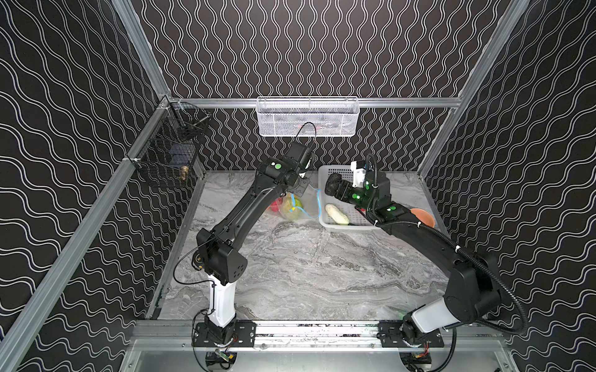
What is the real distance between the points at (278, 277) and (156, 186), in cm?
58.9
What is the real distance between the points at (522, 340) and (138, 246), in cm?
123.9
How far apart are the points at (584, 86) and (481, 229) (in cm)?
48.8
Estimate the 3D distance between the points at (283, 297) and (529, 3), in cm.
120.9
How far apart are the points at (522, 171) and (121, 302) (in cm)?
171.3
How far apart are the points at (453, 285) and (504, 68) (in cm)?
77.1
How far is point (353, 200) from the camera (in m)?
0.725
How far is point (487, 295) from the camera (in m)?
0.436
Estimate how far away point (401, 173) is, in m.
1.228
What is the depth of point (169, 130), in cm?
100.2
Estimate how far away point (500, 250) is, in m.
0.762
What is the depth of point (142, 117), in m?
0.814
